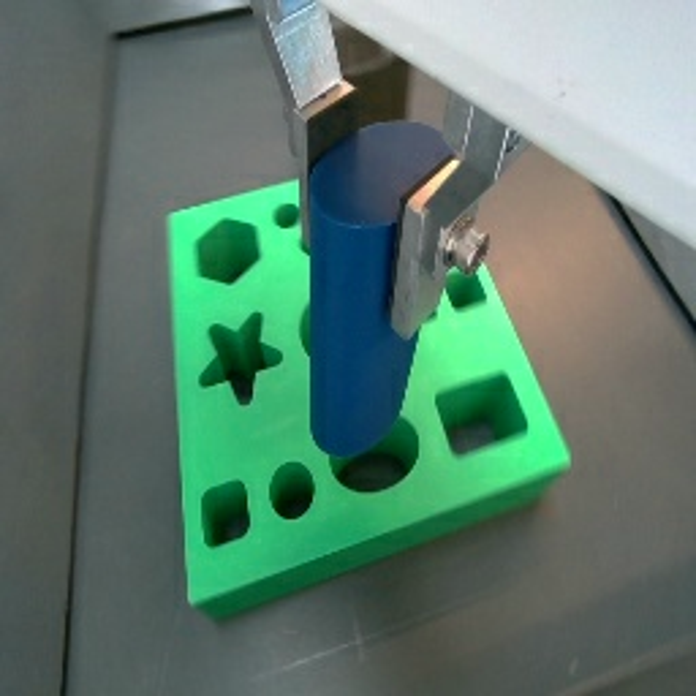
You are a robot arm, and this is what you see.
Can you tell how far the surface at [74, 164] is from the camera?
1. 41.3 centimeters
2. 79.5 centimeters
1.
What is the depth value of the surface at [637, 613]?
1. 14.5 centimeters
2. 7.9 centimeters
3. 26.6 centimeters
3.
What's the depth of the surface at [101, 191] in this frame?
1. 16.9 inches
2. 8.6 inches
1.
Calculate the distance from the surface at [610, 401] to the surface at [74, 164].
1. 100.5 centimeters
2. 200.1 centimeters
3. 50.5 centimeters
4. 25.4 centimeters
3.
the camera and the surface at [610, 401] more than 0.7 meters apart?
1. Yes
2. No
2.
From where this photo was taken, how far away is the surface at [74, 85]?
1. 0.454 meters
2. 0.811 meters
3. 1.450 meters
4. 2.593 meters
1.
